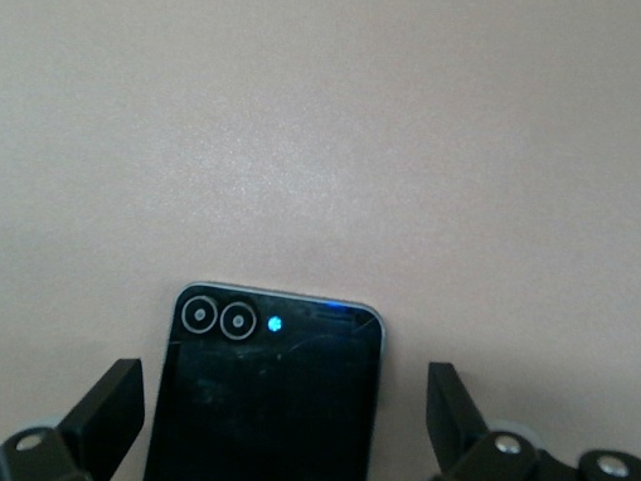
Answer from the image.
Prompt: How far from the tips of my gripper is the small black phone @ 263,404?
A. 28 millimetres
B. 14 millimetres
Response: B. 14 millimetres

